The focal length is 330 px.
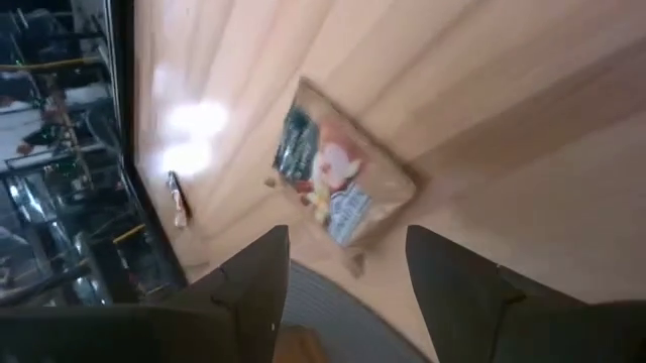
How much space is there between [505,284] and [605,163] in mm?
38

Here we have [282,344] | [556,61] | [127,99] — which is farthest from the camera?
[127,99]

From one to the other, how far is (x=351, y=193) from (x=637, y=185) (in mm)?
85

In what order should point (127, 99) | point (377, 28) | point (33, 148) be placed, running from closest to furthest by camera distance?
point (377, 28)
point (127, 99)
point (33, 148)

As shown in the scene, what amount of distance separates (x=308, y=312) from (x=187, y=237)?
1.040 ft

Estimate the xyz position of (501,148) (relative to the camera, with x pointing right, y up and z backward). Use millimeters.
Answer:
(51, 10, -91)

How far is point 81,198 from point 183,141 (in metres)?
5.399

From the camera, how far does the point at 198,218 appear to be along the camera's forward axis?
0.388 metres

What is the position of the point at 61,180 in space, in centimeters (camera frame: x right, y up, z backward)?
(-357.4, 4.0, -446.6)

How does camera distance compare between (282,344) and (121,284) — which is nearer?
(282,344)

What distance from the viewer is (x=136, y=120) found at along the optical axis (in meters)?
0.479

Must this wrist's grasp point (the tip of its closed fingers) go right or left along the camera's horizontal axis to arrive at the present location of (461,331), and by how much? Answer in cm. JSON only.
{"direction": "right", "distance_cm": 2.2}

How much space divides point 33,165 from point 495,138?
5675 millimetres

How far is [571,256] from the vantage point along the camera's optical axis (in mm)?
86

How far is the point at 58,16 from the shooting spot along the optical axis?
4.220 meters

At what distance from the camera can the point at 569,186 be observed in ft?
0.265

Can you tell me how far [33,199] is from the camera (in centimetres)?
432.0

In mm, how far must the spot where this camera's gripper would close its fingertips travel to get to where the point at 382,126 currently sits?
43

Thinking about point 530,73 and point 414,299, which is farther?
point 414,299

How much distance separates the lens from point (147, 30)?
30.0cm

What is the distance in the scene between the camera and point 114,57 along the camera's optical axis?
14.57 inches

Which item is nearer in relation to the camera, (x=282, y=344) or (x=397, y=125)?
(x=397, y=125)

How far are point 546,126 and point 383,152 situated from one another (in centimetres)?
5.5

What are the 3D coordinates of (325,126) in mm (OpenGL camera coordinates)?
(2, 25, -141)

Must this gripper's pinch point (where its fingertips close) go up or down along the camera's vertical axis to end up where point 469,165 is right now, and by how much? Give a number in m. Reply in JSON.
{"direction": "up", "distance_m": 0.024}

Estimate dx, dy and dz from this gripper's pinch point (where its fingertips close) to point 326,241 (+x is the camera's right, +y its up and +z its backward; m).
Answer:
(-0.007, -0.013, -0.072)

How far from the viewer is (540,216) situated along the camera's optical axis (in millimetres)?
89
